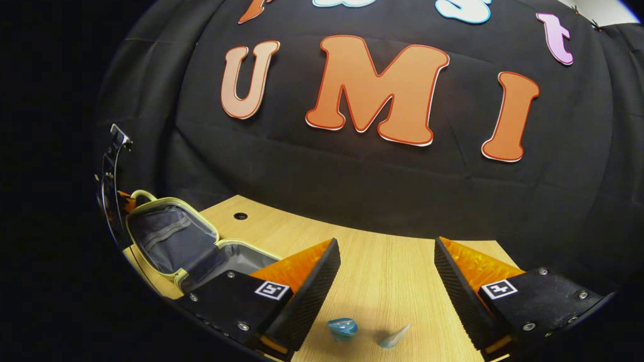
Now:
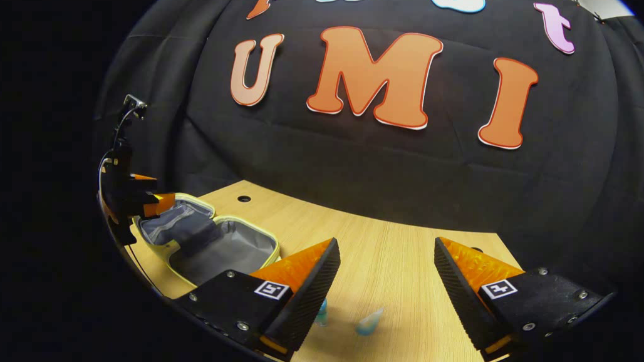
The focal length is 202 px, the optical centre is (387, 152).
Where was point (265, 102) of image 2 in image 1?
[260, 115]
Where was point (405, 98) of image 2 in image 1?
[410, 114]
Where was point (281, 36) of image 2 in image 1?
[276, 44]
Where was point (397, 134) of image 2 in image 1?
[401, 151]
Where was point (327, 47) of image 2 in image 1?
[327, 58]
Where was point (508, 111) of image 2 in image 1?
[510, 125]
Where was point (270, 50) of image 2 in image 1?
[265, 58]
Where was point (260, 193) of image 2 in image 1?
[257, 210]
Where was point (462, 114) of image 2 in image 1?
[466, 130]
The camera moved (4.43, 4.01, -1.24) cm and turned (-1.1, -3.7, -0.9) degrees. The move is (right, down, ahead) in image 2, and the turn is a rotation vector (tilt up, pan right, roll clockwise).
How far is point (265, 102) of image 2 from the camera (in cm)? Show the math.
In image 1: (260, 115)
Lens distortion: too large to triangulate
Depth ≈ 56.0 cm
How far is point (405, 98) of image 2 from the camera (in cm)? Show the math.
In image 1: (410, 114)
Lens distortion: too large to triangulate
Depth ≈ 50.5 cm
